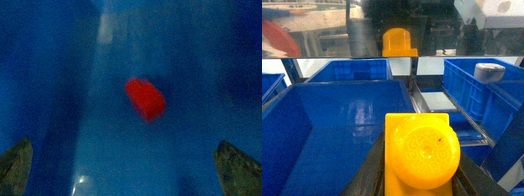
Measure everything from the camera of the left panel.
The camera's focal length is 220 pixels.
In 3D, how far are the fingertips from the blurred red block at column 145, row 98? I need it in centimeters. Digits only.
19.3
